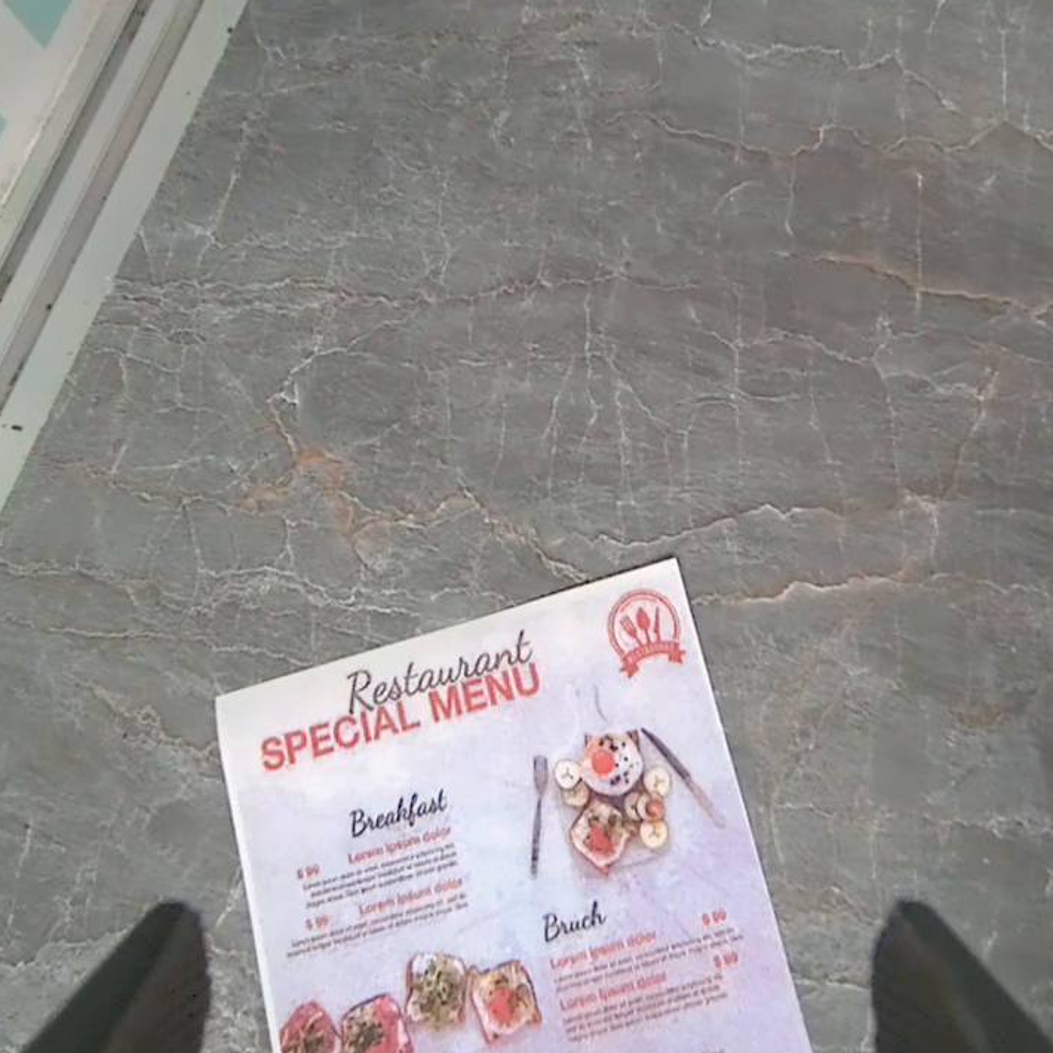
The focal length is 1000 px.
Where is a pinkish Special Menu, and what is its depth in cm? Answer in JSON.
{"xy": [521, 954], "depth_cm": 26.8}
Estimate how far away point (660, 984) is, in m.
0.265
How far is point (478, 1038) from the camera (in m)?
0.264
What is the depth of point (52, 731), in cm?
29.2
